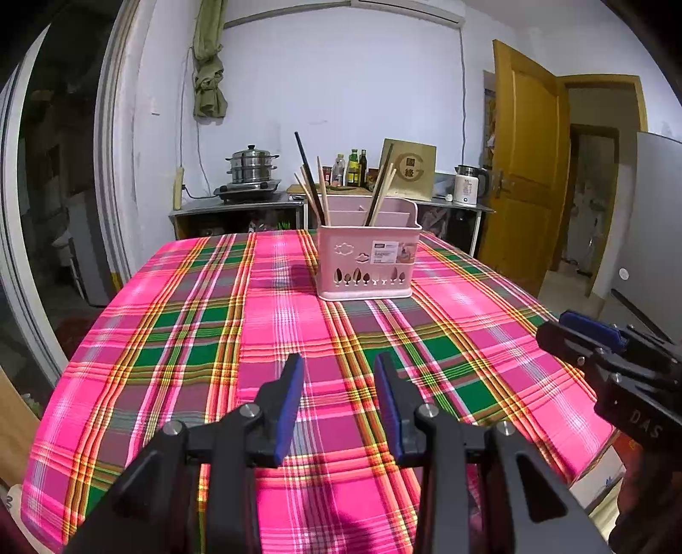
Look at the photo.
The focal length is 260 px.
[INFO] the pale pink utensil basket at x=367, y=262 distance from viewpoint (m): 0.36
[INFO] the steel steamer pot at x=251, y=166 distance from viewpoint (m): 1.25
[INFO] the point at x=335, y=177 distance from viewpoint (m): 1.59
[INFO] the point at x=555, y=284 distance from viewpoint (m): 2.18
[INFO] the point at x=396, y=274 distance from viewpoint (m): 0.38
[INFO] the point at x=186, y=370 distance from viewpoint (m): 0.24
